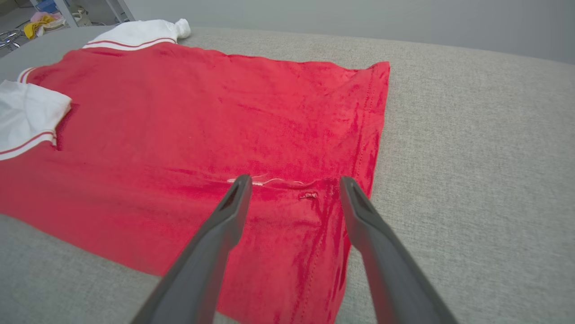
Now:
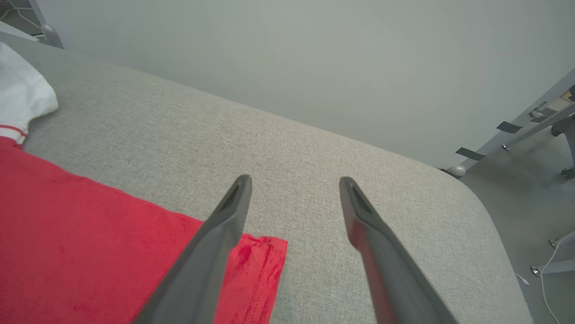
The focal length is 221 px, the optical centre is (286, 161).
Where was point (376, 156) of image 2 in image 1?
[493, 54]
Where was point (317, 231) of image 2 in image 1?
[443, 122]
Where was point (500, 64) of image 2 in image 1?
out of view
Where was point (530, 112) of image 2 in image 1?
out of view
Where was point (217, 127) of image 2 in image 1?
[308, 50]
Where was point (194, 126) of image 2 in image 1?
[287, 53]
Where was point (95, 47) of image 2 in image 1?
hidden
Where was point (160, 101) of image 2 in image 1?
[251, 40]
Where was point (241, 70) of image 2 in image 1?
[310, 12]
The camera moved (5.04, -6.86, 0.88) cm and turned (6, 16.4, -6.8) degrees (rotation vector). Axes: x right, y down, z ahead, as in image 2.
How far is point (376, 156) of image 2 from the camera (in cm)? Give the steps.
In image 1: (493, 54)
Lens distortion: too large to triangulate
Depth: about 33.2 cm
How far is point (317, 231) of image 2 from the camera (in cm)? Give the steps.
In image 1: (443, 122)
Lens distortion: small
With the camera's turn undone = (443, 122) rotated by (-6, -16.4, 6.8) degrees = (363, 162)
Parallax in y = 162 - 231 = -69 px
Pixels from centre = 162 - 161 = 1 px
Depth = (focal length * move down - pixels from centre * move ahead) / parallax = (221 * (-6.86) - 1 * 0.88) / (-69) = (-1516.06 - 0.88) / (-69) = -1516.94 / (-69) = 22.0 cm
